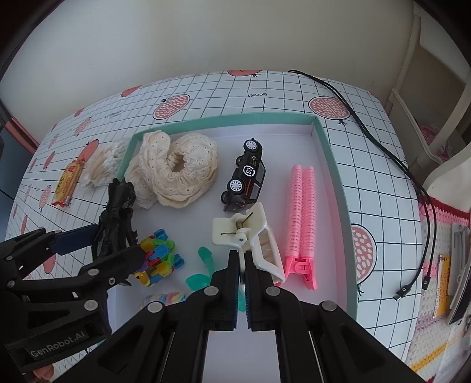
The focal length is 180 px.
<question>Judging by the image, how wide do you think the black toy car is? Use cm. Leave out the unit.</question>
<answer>2.6</answer>
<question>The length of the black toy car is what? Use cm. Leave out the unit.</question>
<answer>6.5</answer>
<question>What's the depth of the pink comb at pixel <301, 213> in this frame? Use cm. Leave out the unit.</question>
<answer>13.7</answer>
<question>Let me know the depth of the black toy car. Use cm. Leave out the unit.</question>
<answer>14.2</answer>
